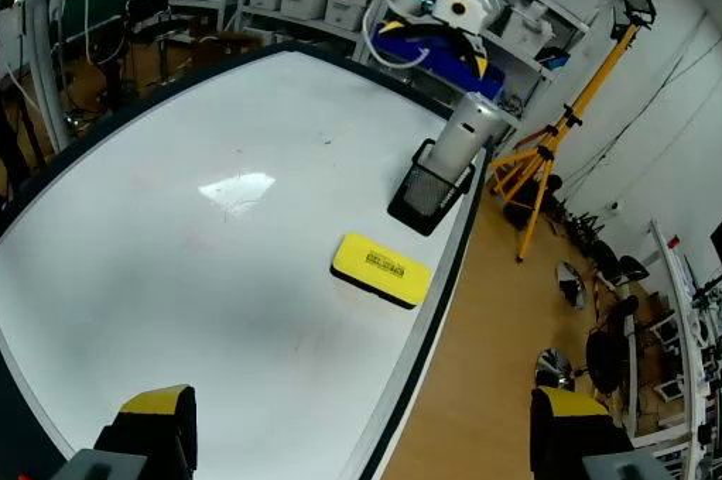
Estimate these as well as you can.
How long is the yellow eraser?

0.108 m.

How much distance separates the camera from the yellow eraser?

0.328 m.

